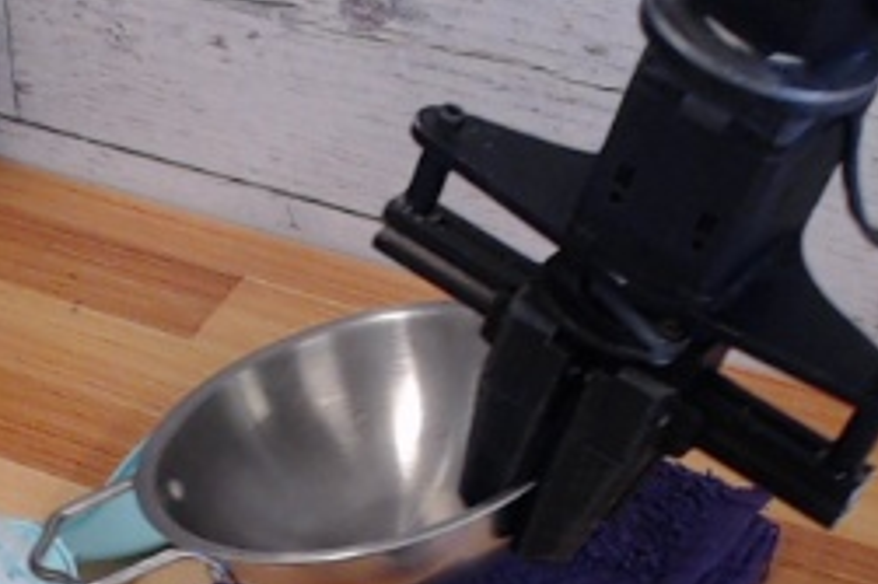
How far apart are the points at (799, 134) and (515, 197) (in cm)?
5.4
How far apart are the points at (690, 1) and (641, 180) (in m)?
0.031
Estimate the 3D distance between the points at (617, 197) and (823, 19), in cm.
4.9
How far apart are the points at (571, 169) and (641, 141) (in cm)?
3.2
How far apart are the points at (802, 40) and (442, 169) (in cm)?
8.0
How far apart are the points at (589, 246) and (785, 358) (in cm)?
3.9
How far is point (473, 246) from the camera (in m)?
0.391
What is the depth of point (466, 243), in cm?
39.1
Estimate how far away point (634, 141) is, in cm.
35.3
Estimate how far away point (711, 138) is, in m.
0.345
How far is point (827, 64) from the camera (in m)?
0.333
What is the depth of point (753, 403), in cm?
37.8
